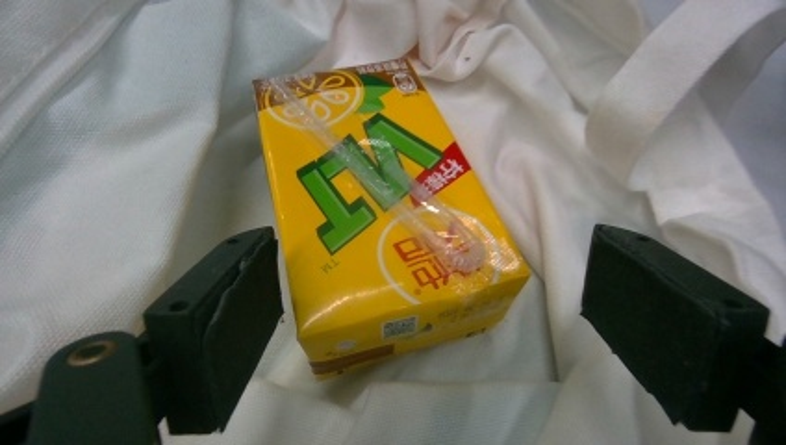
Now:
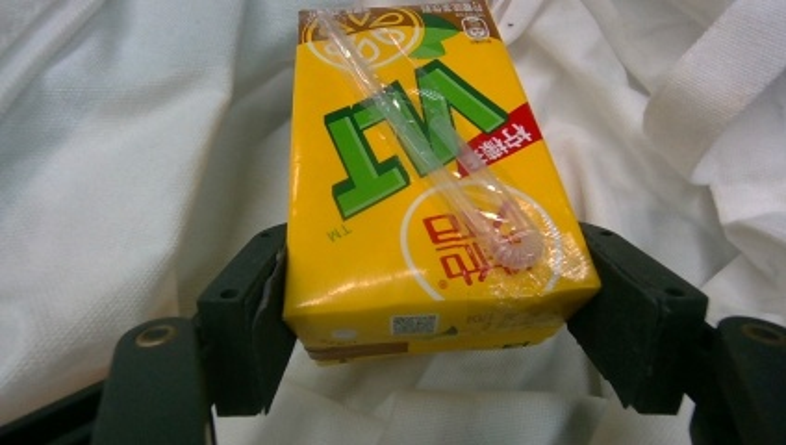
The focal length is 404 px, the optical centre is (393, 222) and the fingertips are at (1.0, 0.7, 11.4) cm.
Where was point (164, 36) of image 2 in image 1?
[155, 74]
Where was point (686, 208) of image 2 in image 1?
[631, 214]
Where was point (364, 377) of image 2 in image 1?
[354, 381]
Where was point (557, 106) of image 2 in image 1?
[513, 129]
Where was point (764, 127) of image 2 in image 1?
[687, 139]
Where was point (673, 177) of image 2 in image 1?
[616, 186]
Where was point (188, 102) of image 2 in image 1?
[177, 132]
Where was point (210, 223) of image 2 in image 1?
[198, 243]
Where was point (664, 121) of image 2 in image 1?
[600, 136]
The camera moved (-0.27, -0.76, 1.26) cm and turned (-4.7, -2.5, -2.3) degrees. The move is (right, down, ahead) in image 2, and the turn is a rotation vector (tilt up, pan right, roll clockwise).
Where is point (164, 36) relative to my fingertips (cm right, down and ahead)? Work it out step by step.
Match in image 1: (155, 74)
Lens distortion: small
With the camera's turn undone = (155, 74) rotated by (4.7, 2.5, 2.3) degrees = (177, 30)
Parallax in x = 177 - 164 = 13 px
Pixels from centre = 177 - 393 = -216 px
Depth = (focal length * move right - pixels from centre * move ahead) / parallax = (404 * (-0.27) - (-216) * 1.26) / 13 = (-109.08 - (-272.16)) / 13 = 163.08 / 13 = 12.5 cm
Right of the camera = (x - centre x) * depth / focal length = (164 - 393) * 12.5 / 404 = -7.1 cm
Down from the camera = (y - centre y) * depth / focal length = (36 - 222) * 12.5 / 404 = -5.8 cm
From the fingertips = (right, down, depth) - fingertips = (-7.1, -5.8, 12.5) - (1.0, 0.7, 11.4) = (-8.1, -6.5, 1.1) cm
If I closed now, would that point be between the fingertips? no
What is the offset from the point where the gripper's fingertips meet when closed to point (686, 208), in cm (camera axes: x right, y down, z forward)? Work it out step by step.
Match in image 1: (631, 214)
Lens distortion: small
With the camera's turn undone = (631, 214) rotated by (4.7, 2.5, 2.3) degrees = (657, 190)
Parallax in x = 657 - 686 = -29 px
Pixels from centre = 657 - 393 = 264 px
Depth = (focal length * move right - pixels from centre * move ahead) / parallax = (404 * (-0.27) - 264 * 1.26) / (-29) = (-109.08 - 332.64) / (-29) = -441.72 / (-29) = 15.2 cm
Right of the camera: about 11.2 cm
Down from the camera: about -0.5 cm
From the fingertips = (right, down, depth) - fingertips = (11.2, -0.5, 15.2) - (1.0, 0.7, 11.4) = (10.2, -1.2, 3.8) cm
If I closed now, would that point be between the fingertips? no
